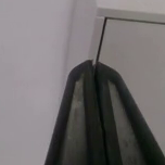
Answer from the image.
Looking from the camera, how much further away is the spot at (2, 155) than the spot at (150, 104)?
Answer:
50.8 cm
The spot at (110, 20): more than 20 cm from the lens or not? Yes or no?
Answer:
Yes
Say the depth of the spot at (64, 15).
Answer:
70.0 cm
